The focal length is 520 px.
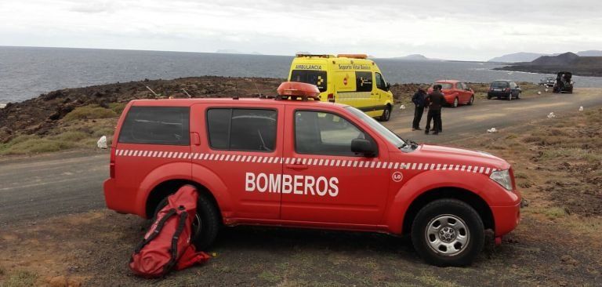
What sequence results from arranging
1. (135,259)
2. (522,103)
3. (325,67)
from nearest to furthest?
(135,259), (325,67), (522,103)

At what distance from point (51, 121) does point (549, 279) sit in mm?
23172

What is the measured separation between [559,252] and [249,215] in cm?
352

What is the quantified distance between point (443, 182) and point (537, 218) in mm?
2913

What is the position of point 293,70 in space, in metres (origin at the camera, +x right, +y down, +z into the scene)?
(-0.24, -2.37, 16.98)

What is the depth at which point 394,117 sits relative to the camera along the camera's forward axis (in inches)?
889

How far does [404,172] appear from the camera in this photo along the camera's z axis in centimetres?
533

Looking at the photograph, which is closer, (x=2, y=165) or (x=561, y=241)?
(x=561, y=241)

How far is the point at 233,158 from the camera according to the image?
5.57 meters

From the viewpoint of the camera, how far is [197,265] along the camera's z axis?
530cm

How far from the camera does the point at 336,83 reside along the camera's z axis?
17.1 meters

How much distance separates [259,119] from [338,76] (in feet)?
38.8

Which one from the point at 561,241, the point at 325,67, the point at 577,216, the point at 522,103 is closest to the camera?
the point at 561,241

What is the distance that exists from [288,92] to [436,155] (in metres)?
1.76

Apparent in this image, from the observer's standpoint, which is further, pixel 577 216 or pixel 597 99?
pixel 597 99

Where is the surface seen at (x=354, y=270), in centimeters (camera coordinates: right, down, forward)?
(54, 127, 524)

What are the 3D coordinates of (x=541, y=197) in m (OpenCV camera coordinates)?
(3.94, 0.88, 8.54)

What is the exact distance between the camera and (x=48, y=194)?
8.60 m

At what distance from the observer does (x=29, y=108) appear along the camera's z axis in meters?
32.8

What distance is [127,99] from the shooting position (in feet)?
119

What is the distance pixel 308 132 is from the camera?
556cm

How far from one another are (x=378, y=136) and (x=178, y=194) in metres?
2.20

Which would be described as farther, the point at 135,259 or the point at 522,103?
the point at 522,103
